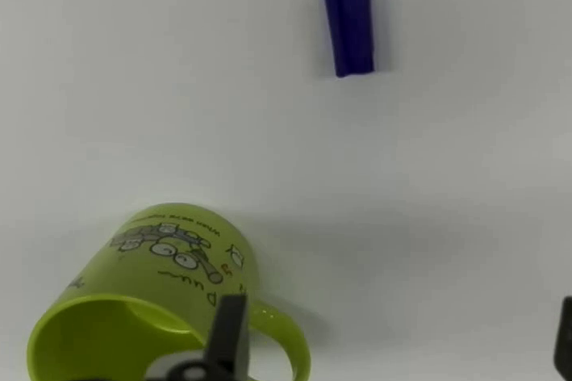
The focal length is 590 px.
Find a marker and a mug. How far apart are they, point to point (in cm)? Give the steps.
Marker: at (351, 29), depth ≈ 26.7 cm
Mug: at (164, 257), depth ≈ 26.1 cm
Offset across the image ≈ 13.2 cm
Depth offset = 26.7 − 26.1 = 0.6 cm
Distance = √(offset across the image² + depth offset²) = √(13.2² + 0.6²) = 13.2 cm
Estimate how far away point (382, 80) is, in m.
0.287
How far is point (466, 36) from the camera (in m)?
0.275
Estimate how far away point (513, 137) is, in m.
0.295
